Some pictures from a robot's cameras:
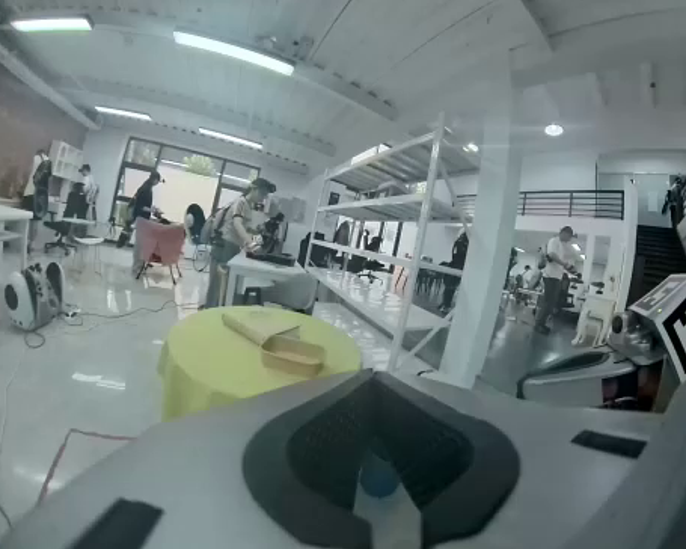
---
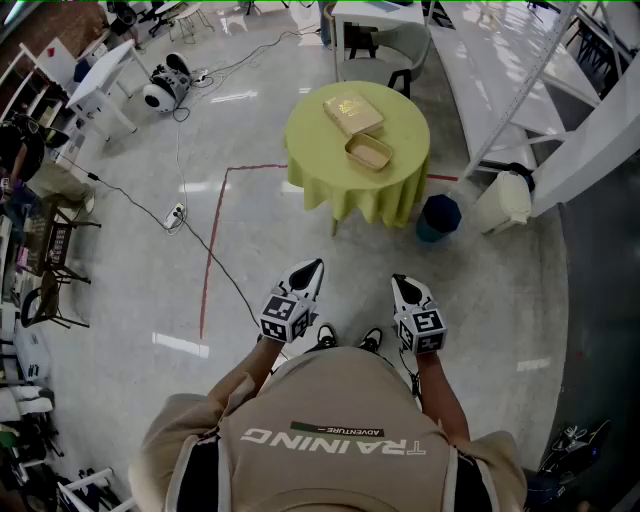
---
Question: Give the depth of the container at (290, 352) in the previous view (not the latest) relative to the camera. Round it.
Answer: About 0.67 m.

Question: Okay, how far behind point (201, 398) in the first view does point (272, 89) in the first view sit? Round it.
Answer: Point (272, 89) in the first view is 2.06 m farther back.

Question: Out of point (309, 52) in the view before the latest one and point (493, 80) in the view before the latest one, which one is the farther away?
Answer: Point (309, 52) in the view before the latest one is the farther one.

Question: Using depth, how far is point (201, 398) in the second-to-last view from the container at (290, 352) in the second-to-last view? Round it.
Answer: It comes to 0.28 m.

